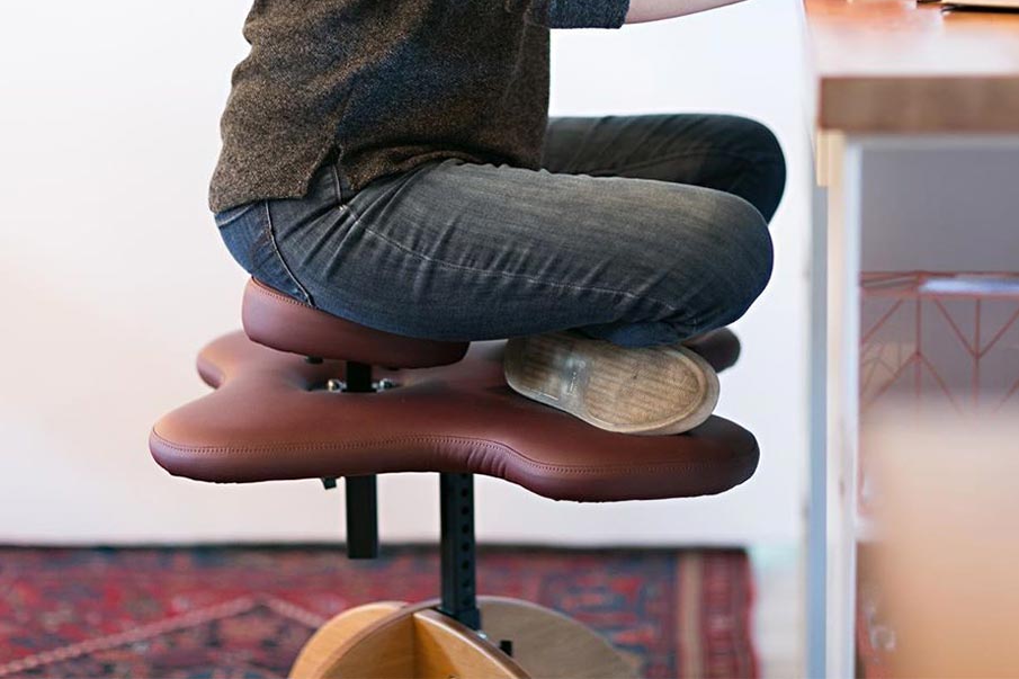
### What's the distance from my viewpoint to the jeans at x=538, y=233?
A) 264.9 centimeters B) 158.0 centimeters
A

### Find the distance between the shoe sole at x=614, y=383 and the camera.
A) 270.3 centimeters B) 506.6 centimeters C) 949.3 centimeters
A

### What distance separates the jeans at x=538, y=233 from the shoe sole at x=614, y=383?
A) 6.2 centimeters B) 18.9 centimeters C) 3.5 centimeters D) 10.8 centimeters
B

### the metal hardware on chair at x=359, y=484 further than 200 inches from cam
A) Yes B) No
B

